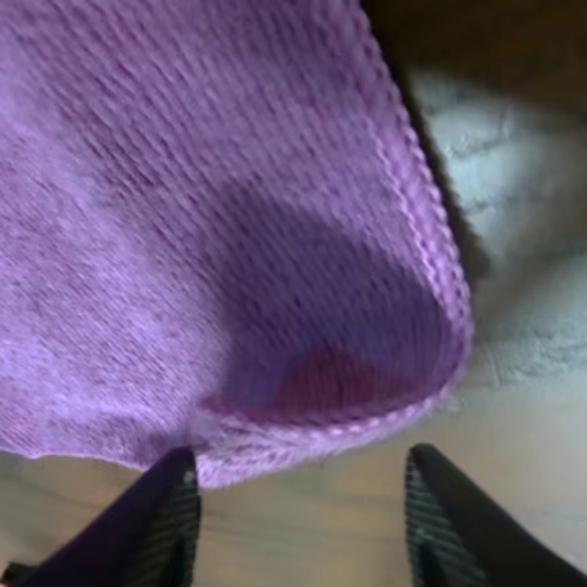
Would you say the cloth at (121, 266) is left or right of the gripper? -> Left.
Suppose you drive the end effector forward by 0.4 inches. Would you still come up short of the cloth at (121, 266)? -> Yes.
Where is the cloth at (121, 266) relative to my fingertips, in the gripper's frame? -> Left by 1.3 inches; up by 1.3 inches; forward by 0.9 inches.
